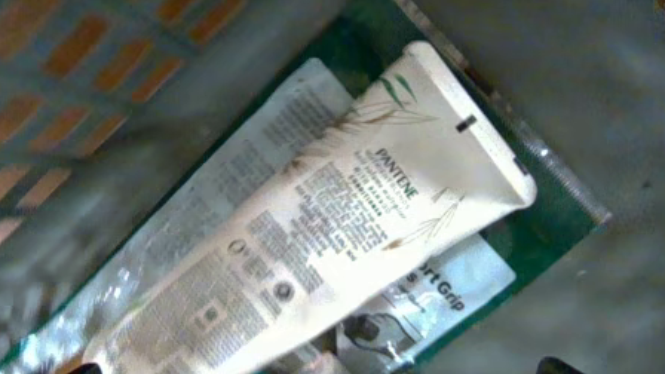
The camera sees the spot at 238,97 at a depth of twenty-two centimetres.
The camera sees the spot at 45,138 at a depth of nineteen centimetres.
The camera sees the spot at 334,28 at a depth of twenty-one centimetres.
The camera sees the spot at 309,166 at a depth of nineteen centimetres.
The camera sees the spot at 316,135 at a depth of twenty-one centimetres.
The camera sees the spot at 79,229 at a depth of twenty-four centimetres.
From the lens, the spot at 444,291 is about twenty-one centimetres away.
